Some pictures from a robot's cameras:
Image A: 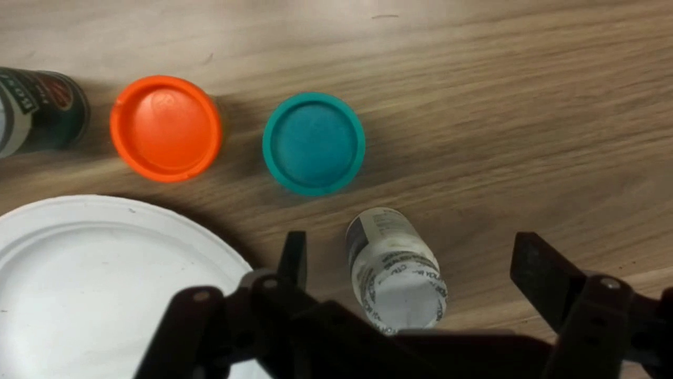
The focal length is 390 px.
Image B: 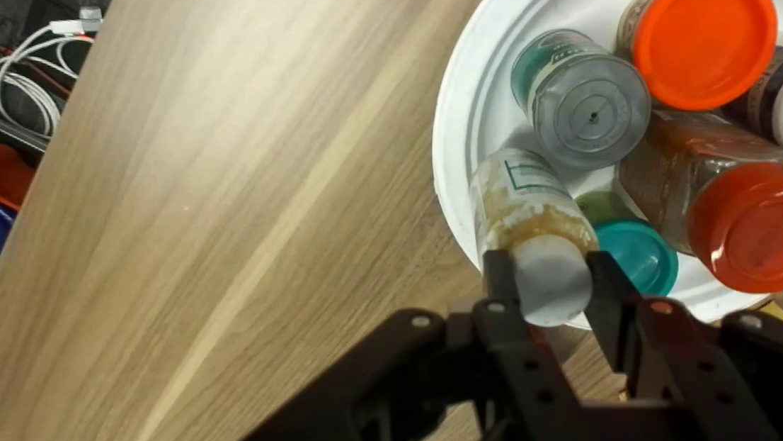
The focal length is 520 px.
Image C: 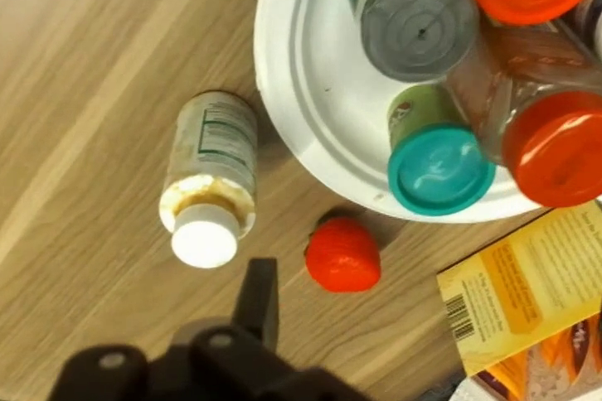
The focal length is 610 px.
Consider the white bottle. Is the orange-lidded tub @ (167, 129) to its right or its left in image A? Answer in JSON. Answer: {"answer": "left"}
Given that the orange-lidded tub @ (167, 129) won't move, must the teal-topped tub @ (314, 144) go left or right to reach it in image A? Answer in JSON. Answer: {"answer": "left"}
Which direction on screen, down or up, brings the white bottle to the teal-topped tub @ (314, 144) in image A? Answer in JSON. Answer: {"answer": "up"}
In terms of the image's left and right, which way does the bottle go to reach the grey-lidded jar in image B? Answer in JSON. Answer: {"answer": "left"}
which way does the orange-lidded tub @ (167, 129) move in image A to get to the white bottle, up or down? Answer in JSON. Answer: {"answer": "down"}
